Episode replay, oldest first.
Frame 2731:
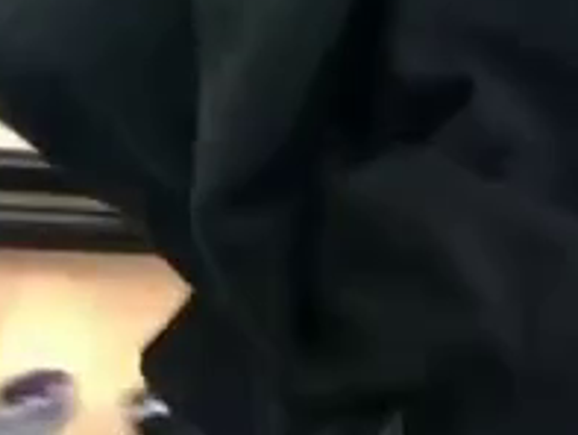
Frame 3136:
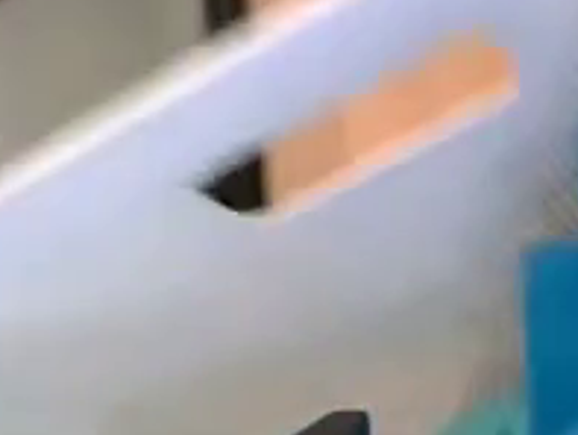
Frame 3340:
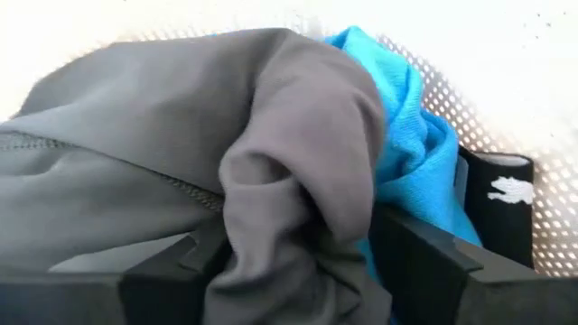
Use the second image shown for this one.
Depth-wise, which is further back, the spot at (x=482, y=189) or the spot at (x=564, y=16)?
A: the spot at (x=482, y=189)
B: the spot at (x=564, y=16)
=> A
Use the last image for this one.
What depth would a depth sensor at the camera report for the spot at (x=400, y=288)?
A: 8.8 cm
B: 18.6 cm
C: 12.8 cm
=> A
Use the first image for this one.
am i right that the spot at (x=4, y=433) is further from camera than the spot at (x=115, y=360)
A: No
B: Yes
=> A
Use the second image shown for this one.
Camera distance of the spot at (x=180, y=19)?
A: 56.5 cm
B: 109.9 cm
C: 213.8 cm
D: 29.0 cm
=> A
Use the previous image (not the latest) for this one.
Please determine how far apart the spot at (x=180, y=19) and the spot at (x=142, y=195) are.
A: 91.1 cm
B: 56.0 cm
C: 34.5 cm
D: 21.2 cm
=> C
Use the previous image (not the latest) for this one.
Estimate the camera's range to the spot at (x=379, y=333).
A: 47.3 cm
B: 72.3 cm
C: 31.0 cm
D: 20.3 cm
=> C
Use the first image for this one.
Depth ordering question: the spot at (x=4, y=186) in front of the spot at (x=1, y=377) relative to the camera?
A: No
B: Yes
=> A
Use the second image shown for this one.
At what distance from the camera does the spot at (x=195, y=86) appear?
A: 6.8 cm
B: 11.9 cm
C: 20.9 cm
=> C
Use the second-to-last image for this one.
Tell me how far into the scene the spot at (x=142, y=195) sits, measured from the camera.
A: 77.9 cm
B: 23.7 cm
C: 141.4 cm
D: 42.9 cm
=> B
